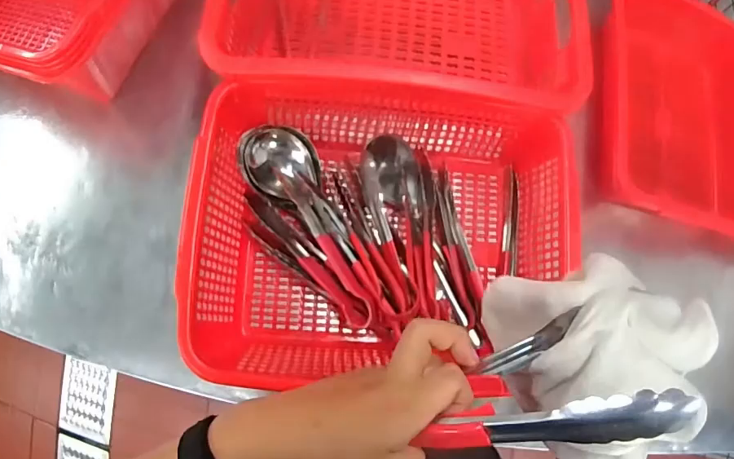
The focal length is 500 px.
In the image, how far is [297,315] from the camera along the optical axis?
0.617 meters

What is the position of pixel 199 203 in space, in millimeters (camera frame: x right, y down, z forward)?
(-178, -28, 511)

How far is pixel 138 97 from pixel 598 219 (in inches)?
28.09

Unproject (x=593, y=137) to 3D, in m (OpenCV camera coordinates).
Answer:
(0.347, -0.147, 0.712)

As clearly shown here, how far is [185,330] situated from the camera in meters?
0.481

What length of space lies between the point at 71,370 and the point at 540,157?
1460mm

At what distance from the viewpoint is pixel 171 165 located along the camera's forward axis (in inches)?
25.46

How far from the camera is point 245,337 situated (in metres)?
0.587

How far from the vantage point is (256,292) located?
619 millimetres

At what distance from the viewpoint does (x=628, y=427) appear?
22.0 cm

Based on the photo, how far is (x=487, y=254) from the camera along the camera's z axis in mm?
644

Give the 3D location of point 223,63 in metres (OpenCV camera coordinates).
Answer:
(-0.160, -0.180, 0.513)

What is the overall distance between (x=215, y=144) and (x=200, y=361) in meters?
0.233

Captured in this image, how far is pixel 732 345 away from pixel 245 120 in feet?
2.868

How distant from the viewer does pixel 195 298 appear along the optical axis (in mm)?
501

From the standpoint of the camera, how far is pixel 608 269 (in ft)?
1.063

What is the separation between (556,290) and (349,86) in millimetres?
346
